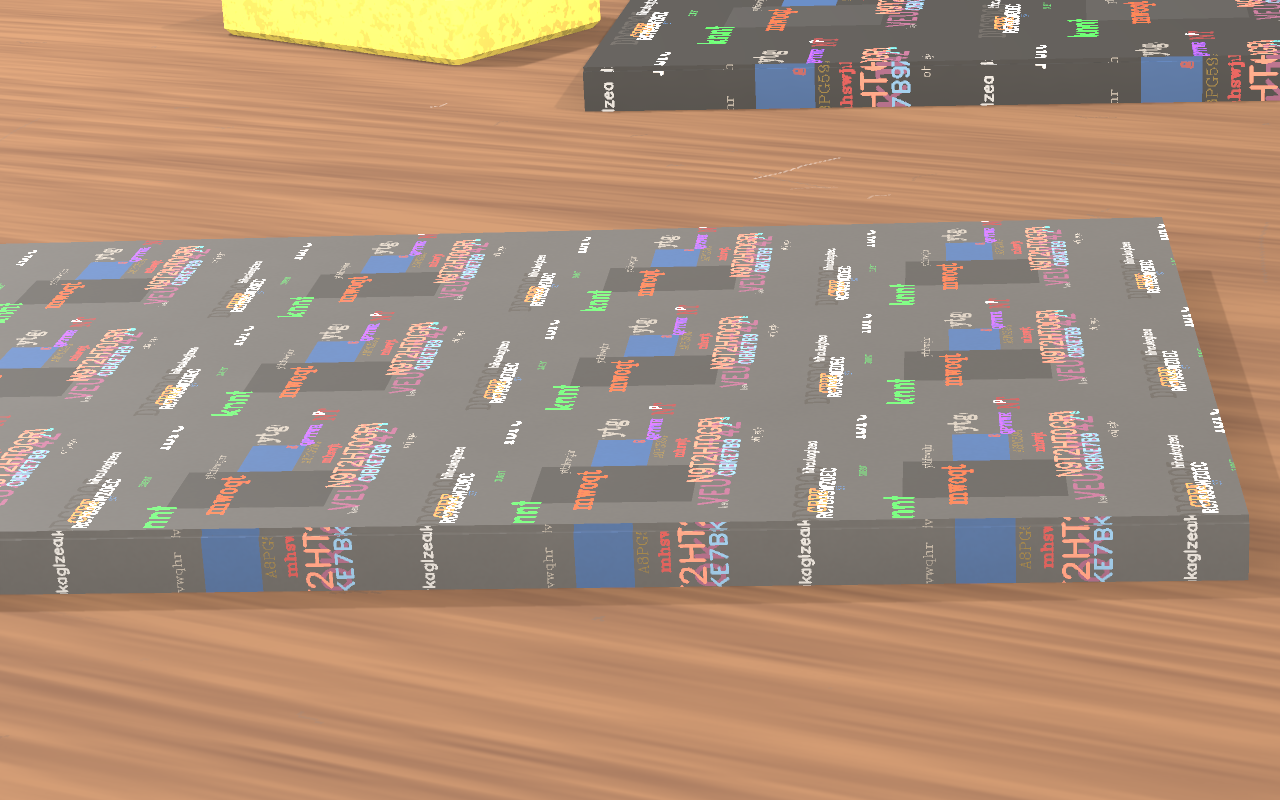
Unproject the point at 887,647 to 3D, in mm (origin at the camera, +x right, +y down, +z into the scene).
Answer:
(34, 34, 414)

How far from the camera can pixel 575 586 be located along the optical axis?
44.0 cm

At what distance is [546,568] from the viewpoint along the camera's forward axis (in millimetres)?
440

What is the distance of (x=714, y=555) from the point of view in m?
0.437

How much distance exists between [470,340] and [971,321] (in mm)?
86

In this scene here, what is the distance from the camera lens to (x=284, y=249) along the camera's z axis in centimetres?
58.9

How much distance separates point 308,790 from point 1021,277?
0.212m

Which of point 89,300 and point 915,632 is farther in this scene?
point 89,300

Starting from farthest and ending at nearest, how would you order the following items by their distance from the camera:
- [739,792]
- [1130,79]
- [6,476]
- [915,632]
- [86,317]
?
[1130,79]
[86,317]
[6,476]
[915,632]
[739,792]

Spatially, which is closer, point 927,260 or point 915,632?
point 915,632

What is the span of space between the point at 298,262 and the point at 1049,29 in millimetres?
244

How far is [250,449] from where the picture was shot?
47.6 cm

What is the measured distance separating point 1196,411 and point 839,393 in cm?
5.7

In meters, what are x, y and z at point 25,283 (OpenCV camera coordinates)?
(-0.116, -0.022, 0.574)

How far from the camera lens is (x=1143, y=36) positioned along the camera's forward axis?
0.733m

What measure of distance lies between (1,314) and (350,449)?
0.111 m

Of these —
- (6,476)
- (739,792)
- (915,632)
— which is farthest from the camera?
(6,476)

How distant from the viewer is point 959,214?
62.6 centimetres

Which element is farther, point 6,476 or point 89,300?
point 89,300

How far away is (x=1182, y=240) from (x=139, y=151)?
0.254 meters

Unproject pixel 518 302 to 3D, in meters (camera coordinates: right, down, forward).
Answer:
(-0.022, -0.018, 0.547)

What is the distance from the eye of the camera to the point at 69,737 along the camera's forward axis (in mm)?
399

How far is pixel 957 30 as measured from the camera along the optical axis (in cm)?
75.0
